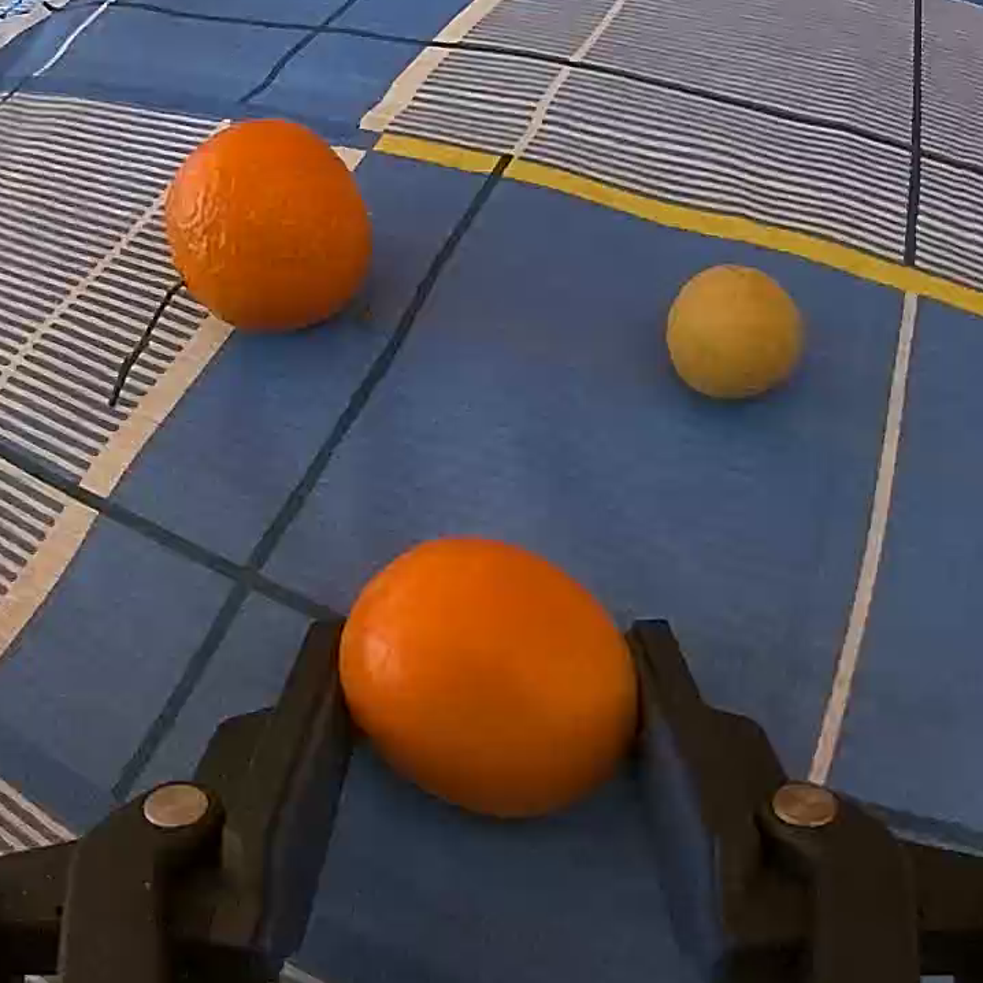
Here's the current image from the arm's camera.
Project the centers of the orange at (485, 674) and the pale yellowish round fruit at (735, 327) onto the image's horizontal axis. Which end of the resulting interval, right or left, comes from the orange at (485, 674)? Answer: Left.
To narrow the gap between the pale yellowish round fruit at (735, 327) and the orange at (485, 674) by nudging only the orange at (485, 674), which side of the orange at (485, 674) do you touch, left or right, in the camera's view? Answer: Left.
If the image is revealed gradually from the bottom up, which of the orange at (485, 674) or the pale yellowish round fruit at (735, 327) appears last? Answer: The pale yellowish round fruit.
